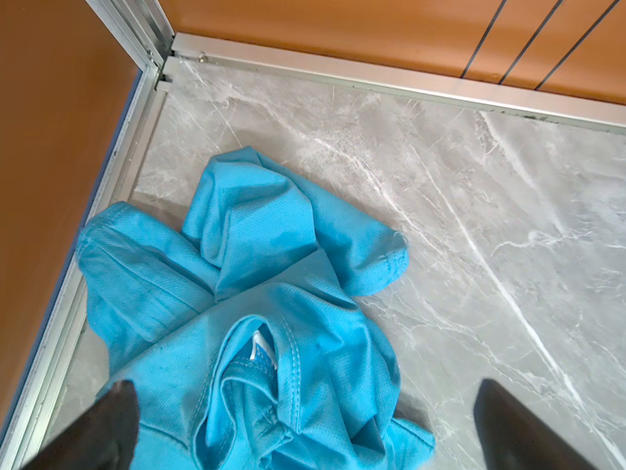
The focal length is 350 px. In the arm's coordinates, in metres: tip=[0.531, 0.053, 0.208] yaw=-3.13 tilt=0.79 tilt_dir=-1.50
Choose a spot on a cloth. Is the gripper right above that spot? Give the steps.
Cloth: at (253, 407)
Going straight down, the gripper lands at: (317, 361)
Gap right in the image ≈ -0.039 m
Gap up in the image ≈ -0.025 m
Image right, in the arm's axes = (cos(yaw), sin(yaw)) = (cos(-3.13), sin(-3.13)) = (-1.000, -0.012)
Image up, in the arm's axes = (-sin(yaw), cos(yaw)) = (0.012, -1.000)
Move = gap right * image right + gap up * image up = -0.039 * (-1.000, -0.012) + (-0.025) * (0.012, -1.000) = (0.039, 0.025) m
New position = tip + move = (0.531, 0.053) + (0.039, 0.025) = (0.570, 0.078) m
Distance to move = sqrt(0.039^2 + 0.025^2) = 0.046 m
Lined up (within 0.02 m)? 0.046 >= 0.02, so no
